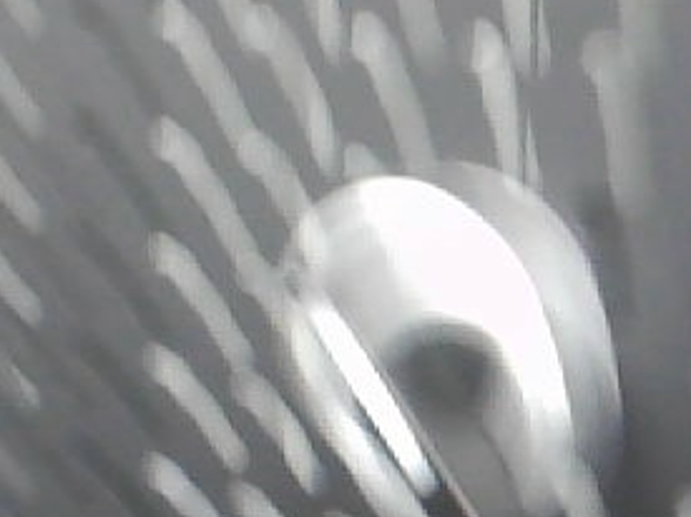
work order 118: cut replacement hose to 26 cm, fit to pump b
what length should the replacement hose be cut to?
it should be cut to 26 cm.
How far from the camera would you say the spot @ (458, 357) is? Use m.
0.177 meters.
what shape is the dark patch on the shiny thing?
it's roughly round, with blurry edges.
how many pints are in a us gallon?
there are 8 pints in a us gallon.
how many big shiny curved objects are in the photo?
just one
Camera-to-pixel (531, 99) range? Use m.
0.170 meters.
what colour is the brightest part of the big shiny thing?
white
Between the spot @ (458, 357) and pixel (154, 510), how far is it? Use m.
0.057 meters.
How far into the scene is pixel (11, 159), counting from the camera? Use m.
0.204 meters.
